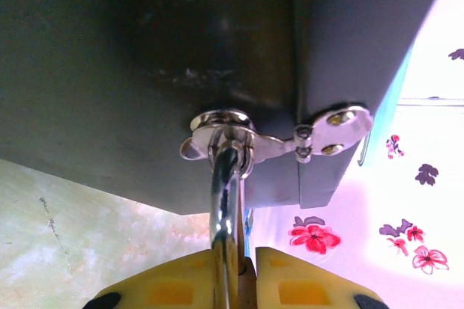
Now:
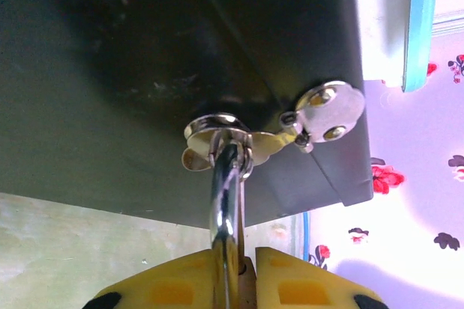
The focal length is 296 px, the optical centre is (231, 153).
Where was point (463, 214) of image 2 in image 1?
[389, 281]
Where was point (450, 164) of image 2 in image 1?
[380, 232]
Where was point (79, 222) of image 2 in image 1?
[6, 294]
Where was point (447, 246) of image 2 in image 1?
out of view
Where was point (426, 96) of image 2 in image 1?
[365, 166]
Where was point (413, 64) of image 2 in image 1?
[371, 145]
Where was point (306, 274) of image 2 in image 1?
on the gripper
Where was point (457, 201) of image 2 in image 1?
[384, 268]
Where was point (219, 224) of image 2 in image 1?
moved
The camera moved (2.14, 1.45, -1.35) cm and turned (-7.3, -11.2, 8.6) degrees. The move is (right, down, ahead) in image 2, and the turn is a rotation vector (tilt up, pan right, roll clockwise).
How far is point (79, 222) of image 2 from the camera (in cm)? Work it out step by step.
Same point in image 1: (6, 294)
Lens distortion: small
Corrected for the turn = (6, 294) rotated by (7.3, 11.2, -8.6) degrees = (111, 261)
Disparity in y = 261 - 222 = 39 px
Pixels from centre = 261 - 153 = 108 px
Depth = (focal length · move down - pixels from centre · move ahead) / disparity = (296 · 1.45 - 108 · (-1.35)) / 39 = (429.2 - (-145.8)) / 39 = 575 / 39 = 14.7 cm
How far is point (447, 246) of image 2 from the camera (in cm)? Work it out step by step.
Same point in image 1: out of view, so can't triangulate
Depth ≈ 58.6 cm
